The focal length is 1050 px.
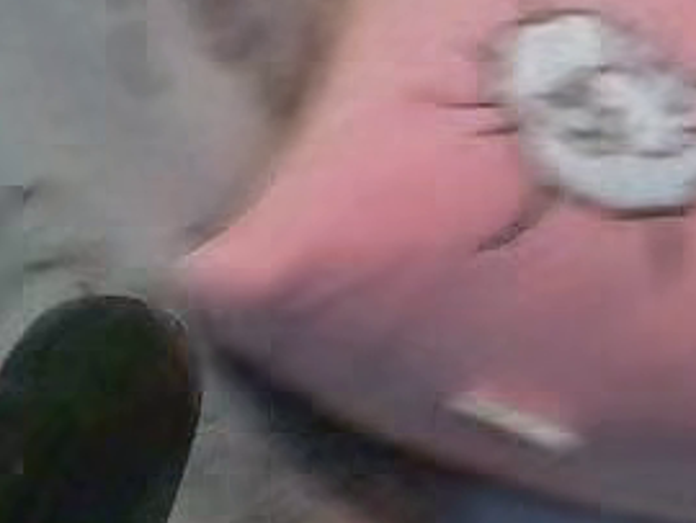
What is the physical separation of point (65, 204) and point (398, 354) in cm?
9.5

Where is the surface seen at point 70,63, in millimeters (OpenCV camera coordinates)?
(-61, -44, 241)

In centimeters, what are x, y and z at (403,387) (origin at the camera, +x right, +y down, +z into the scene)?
(1.5, 3.3, 27.6)

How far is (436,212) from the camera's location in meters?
0.271

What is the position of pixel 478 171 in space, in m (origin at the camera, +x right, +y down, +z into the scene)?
(0.035, -0.024, 0.277)

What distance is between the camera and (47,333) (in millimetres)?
92

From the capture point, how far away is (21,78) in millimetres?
219

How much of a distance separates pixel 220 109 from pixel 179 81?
0.081 feet

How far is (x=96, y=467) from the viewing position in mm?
77

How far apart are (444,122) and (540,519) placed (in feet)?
0.457

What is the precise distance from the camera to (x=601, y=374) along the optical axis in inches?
10.67

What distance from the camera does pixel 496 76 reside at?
0.300 m

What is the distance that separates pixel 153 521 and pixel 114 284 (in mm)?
138

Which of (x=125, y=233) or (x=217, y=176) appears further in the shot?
(x=217, y=176)

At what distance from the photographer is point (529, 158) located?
281 millimetres

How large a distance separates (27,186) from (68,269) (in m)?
0.018

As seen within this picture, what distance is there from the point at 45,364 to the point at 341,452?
0.725 feet

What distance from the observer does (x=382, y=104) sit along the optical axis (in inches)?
11.55

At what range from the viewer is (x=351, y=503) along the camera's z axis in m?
0.292
